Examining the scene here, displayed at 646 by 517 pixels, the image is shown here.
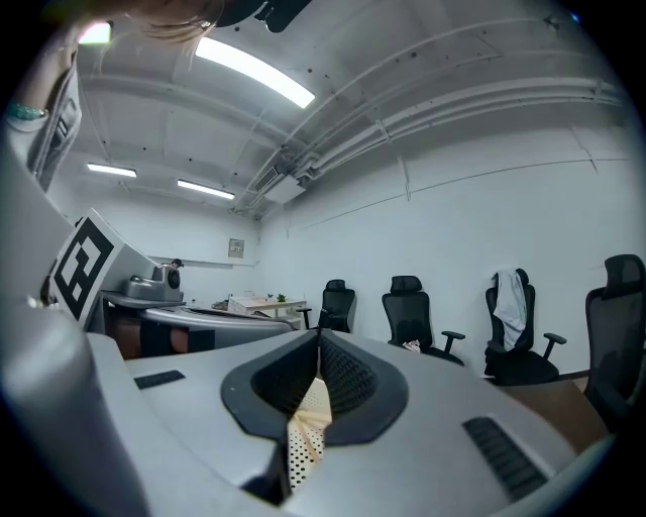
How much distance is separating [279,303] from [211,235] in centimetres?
317.1

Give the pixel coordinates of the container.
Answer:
(306, 429)

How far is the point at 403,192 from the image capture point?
1.716 metres

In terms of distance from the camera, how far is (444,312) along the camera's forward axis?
1255 mm

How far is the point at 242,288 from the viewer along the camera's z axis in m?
4.299

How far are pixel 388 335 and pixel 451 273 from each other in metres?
1.025

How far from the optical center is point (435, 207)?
1429 mm

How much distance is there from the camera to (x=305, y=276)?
9.421ft

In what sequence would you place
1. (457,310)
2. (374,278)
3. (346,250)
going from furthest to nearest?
(346,250)
(374,278)
(457,310)

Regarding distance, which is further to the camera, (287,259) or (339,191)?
(287,259)

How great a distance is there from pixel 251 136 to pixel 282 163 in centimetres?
73.8

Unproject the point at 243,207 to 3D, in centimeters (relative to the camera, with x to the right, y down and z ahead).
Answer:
(-228.9, -138.3, 396.4)

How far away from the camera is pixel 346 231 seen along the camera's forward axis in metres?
2.311

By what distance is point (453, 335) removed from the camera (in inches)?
38.28

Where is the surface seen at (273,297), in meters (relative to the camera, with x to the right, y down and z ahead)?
(-0.924, 0.758, 2.648)

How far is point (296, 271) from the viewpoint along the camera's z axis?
3.095 meters

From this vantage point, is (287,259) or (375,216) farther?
(287,259)

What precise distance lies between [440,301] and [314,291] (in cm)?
192.9
